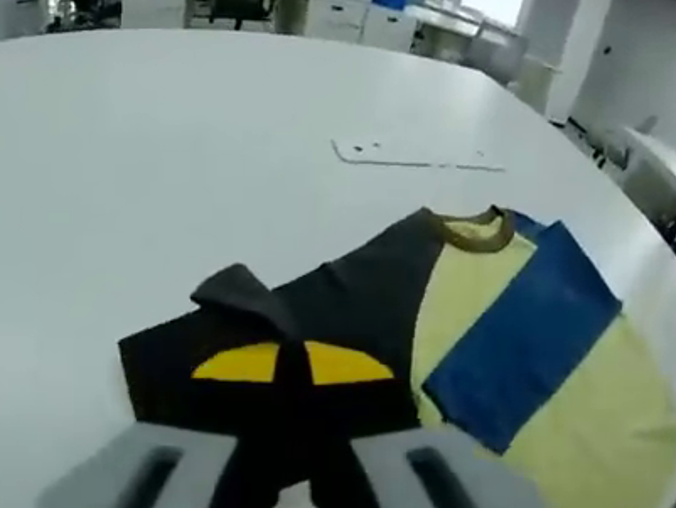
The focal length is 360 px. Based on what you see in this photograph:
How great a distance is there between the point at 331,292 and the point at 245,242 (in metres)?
0.09

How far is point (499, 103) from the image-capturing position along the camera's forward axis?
82.4cm

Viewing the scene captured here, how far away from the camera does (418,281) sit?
30.9 cm

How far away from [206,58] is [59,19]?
2.28 meters

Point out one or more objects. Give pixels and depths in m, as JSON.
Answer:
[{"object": "thin white strip", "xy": [415, 154], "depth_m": 0.483}, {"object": "dark sleeve", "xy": [364, 287], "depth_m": 0.290}, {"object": "collar", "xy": [474, 230], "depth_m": 0.379}]

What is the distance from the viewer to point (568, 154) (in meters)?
0.71

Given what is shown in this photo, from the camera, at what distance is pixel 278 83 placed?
1.820 feet

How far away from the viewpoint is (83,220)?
10.18 inches

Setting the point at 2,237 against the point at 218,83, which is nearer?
the point at 2,237

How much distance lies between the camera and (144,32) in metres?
0.65

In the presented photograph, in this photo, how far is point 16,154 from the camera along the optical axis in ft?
0.92

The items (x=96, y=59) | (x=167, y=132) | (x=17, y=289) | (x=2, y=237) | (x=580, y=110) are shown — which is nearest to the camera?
(x=17, y=289)

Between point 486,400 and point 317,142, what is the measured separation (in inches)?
13.95

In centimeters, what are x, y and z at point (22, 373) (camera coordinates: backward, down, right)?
(-15.8, 9.2, -20.0)

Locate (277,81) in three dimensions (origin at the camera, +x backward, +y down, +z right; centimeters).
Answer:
(-56.3, -29.7, -10.1)

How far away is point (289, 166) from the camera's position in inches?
15.41

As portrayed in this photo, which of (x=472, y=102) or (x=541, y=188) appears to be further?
(x=472, y=102)

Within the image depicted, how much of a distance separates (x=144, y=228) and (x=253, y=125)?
0.23 meters
